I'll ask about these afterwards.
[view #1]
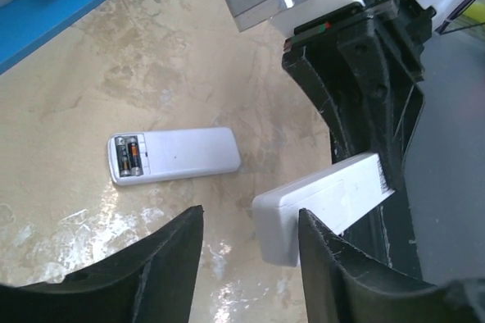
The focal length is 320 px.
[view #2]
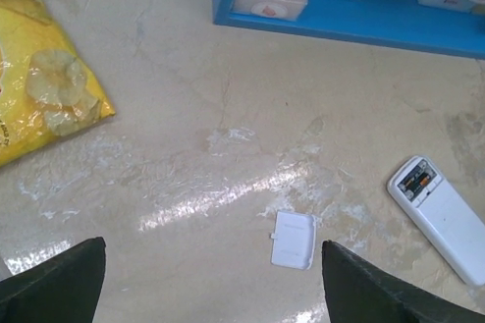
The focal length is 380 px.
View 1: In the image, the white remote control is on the left.
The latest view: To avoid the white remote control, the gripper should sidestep left.
